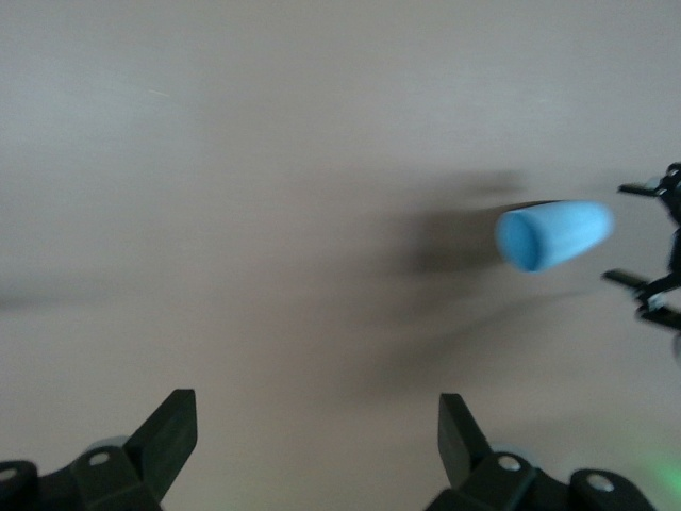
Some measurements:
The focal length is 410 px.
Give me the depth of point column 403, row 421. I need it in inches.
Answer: Depth: 22.5 in.
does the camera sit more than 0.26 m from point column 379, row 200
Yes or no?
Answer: yes
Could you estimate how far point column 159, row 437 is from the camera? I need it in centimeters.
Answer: Point column 159, row 437 sits about 12.3 cm away.
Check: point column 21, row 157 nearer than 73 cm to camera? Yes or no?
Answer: yes
